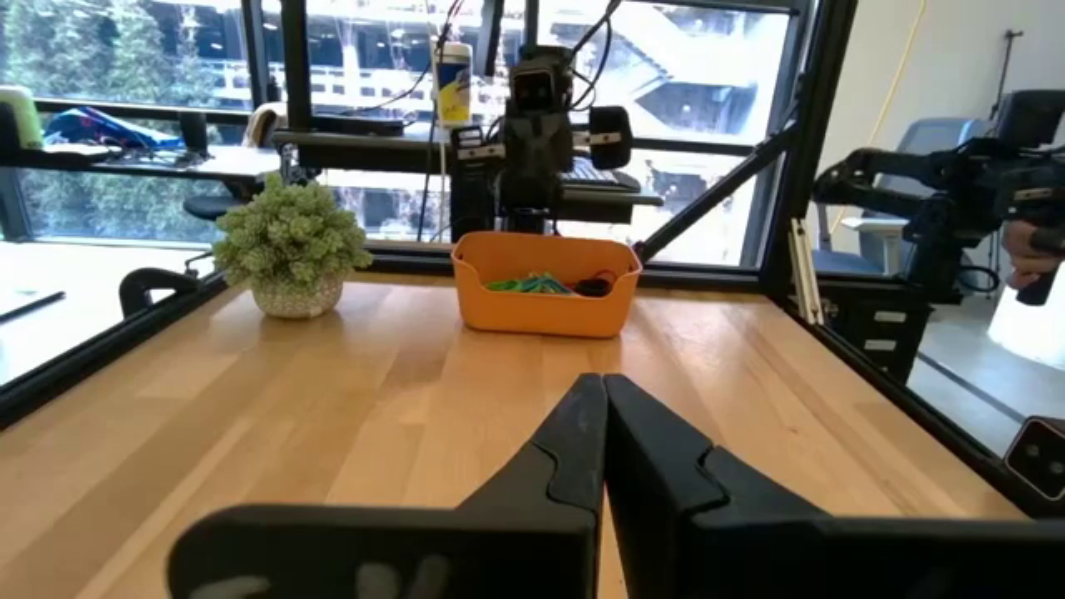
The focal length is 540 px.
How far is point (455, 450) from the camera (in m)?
0.389
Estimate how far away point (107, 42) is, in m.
2.542
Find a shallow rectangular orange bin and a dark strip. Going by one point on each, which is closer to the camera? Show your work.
Shallow rectangular orange bin: pixel (493, 257), depth ≈ 68.2 cm
Dark strip: pixel (944, 371), depth ≈ 260.5 cm
Depths: 68.2 < 260.5
Closer: shallow rectangular orange bin
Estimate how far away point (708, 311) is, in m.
0.690
